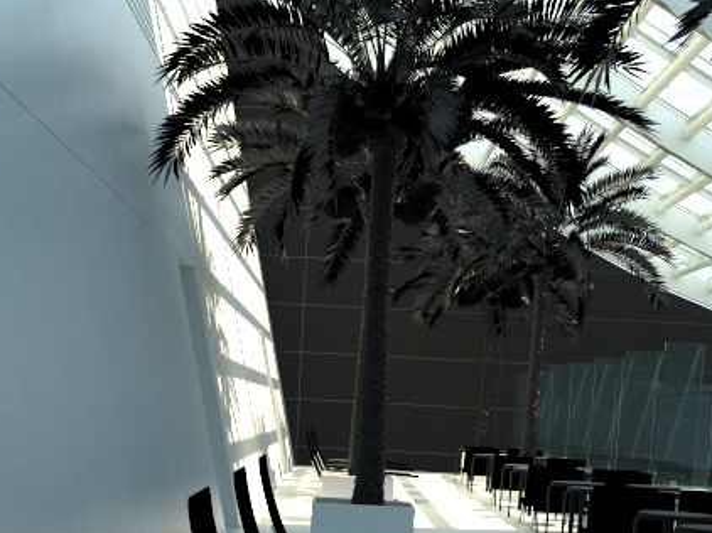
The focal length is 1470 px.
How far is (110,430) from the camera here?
31.9 feet

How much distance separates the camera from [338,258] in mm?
22404

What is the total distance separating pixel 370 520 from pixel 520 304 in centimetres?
2240

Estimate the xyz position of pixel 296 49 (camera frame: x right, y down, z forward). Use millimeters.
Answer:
(-561, -1923, 14290)

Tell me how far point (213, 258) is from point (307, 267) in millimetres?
17242

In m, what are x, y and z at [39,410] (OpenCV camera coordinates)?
(-1.63, 0.73, 7.59)

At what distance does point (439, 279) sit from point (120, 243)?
23.9 metres

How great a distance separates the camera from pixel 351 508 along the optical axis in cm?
1404

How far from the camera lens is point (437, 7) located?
15.0 metres

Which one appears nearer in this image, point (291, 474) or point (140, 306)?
point (140, 306)

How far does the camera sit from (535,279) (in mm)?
28100

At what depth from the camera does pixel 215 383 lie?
18.6 metres

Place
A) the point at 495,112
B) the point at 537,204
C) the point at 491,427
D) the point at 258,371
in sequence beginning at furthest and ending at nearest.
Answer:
the point at 491,427 > the point at 258,371 > the point at 537,204 > the point at 495,112

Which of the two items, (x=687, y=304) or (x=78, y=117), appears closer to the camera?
(x=78, y=117)

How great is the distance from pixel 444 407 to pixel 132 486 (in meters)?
29.4

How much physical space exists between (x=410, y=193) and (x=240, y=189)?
14.6m

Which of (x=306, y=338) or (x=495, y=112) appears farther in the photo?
(x=306, y=338)

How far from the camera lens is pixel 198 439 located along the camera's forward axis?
50.2ft

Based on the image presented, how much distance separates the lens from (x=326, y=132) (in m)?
13.5

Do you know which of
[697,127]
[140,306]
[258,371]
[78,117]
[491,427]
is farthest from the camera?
[491,427]

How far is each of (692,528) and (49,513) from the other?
5.94 meters

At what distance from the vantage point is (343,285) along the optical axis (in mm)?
39526

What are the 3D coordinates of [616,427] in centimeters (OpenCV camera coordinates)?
(446, 273, 2542)
